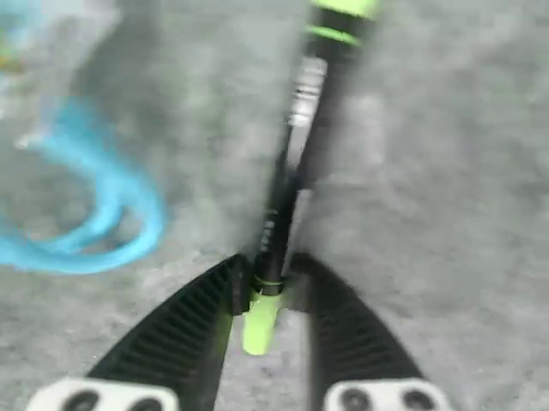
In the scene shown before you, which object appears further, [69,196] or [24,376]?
[24,376]

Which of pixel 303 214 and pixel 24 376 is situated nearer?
pixel 303 214

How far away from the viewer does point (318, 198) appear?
107mm

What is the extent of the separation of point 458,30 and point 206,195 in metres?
0.07

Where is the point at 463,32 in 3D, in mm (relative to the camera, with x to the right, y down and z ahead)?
(41, -39, 88)

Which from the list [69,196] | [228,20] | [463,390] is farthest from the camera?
[463,390]

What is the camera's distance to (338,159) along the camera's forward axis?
0.10 m

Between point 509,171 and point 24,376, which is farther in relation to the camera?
point 24,376

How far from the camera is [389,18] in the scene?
3.42 inches

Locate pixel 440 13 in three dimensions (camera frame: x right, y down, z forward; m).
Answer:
(0.035, -0.043, 0.086)

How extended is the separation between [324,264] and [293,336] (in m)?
0.03

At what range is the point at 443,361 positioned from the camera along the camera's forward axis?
13.2 centimetres

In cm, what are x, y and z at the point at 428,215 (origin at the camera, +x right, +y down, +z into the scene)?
(4.1, 0.3, 10.8)

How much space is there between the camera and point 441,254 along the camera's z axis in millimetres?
114

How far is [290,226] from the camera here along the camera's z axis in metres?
0.11

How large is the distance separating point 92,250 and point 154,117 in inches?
1.86

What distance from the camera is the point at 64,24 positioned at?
8.5 cm

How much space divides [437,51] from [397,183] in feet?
0.11

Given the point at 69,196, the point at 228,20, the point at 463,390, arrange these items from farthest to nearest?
the point at 463,390 > the point at 69,196 > the point at 228,20

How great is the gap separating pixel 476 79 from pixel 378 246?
0.165 ft

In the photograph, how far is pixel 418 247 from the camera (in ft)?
0.37

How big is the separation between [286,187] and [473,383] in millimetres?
100

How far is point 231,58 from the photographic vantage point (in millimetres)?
91
